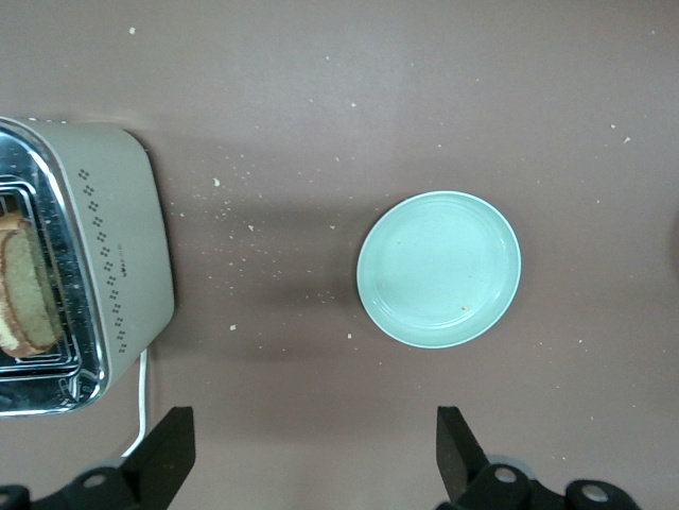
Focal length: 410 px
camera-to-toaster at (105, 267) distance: 35.1 centimetres
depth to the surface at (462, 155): 48.0 centimetres
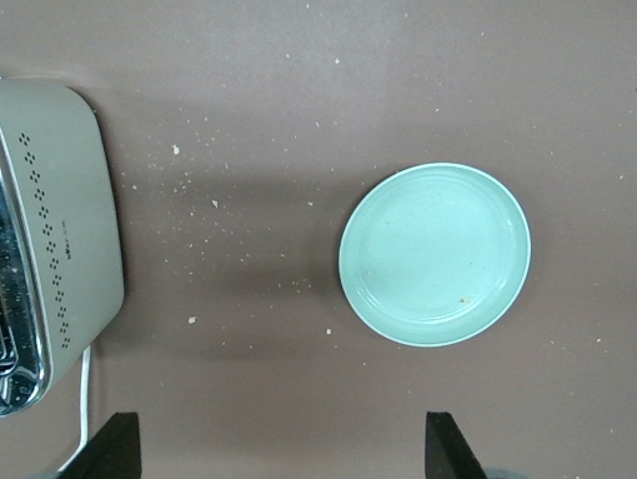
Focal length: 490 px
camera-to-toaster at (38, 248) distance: 33.9 centimetres
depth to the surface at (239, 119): 47.6 centimetres
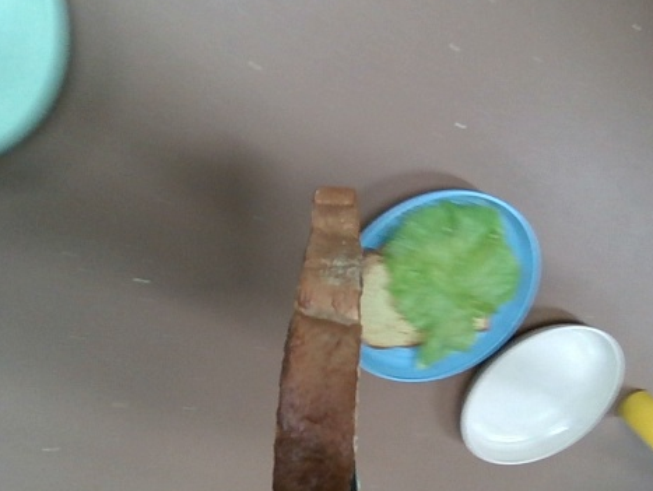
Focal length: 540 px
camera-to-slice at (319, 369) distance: 12.0 centimetres
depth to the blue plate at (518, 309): 52.1 centimetres
